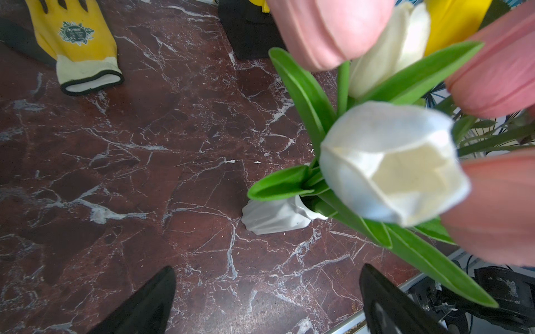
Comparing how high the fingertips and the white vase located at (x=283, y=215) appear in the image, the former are lower.
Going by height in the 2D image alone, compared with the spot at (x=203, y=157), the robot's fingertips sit lower.
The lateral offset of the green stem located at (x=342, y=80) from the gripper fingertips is 33 mm to the right.
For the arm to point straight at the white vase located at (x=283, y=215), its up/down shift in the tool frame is 44 mm down.
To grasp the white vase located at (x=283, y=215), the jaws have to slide right.
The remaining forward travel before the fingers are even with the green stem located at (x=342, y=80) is 27 mm.
